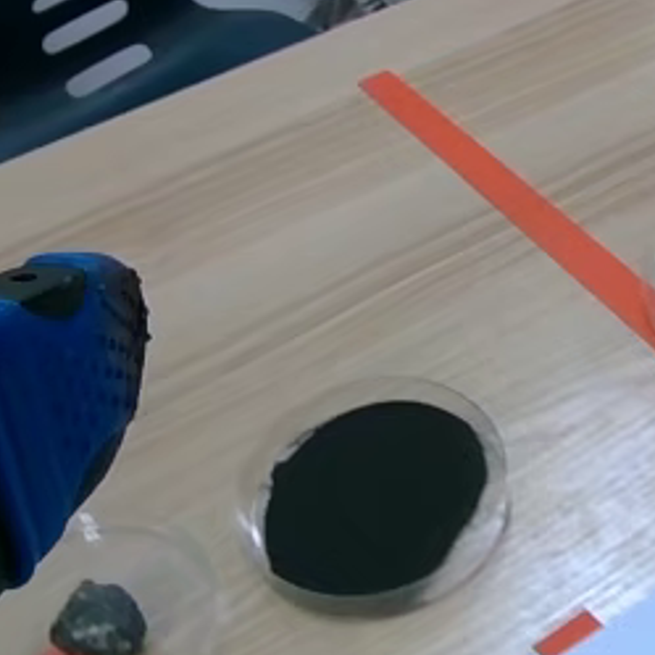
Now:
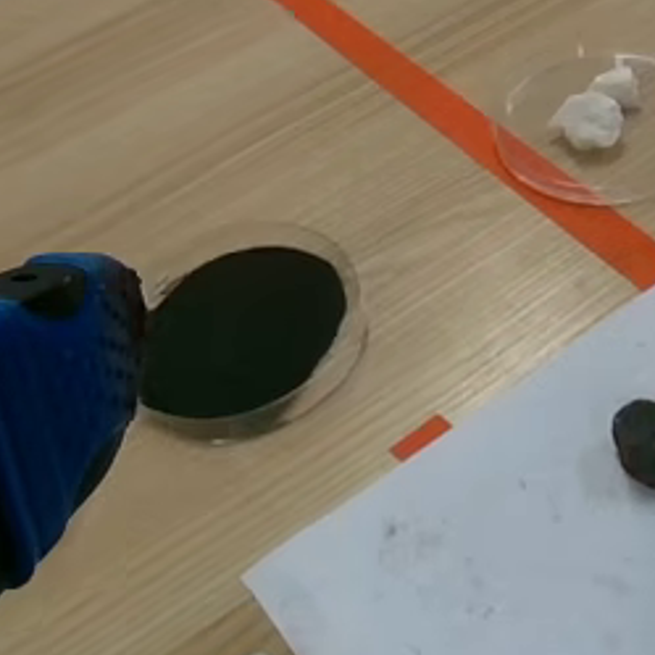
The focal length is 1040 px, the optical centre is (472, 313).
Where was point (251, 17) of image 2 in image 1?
[389, 149]
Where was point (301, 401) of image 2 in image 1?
[438, 581]
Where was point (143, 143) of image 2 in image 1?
[277, 276]
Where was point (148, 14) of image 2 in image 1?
[286, 139]
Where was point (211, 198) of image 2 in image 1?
[346, 342]
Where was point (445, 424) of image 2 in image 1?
[595, 622]
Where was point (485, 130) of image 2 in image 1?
[633, 288]
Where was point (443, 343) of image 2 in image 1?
[591, 526]
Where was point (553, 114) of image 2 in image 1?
out of view
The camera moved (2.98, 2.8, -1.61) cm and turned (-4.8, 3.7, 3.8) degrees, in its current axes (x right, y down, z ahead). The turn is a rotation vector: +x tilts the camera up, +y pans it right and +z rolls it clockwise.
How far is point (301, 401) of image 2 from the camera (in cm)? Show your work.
Match in image 1: (438, 581)
Lens distortion: small
Corrected for the turn = (438, 581) rotated by (4.8, -3.7, -3.8) degrees = (387, 495)
Parallax in y = 495 − 401 = 94 px
Pixels from centre = 495 − 313 = 182 px
Depth = (focal length × move down − pixels from centre × move ahead) ÷ parallax = (1040 × 2.8 − 182 × (-1.61)) ÷ 94 = (2912 − (-293.02)) ÷ 94 = 3205.02 ÷ 94 = 34.1 cm
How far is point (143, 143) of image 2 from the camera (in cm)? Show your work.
Match in image 1: (277, 276)
Lens distortion: small
Corrected for the turn = (277, 276) rotated by (4.8, -3.7, -3.8) degrees = (200, 203)
Parallax in y = 203 − 143 = 60 px
Pixels from centre = 203 − 313 = -110 px
Depth = (focal length × move down − pixels from centre × move ahead) ÷ parallax = (1040 × 2.8 − (-110) × (-1.61)) ÷ 60 = (2912 − 177.1) ÷ 60 = 2734.9 ÷ 60 = 45.6 cm
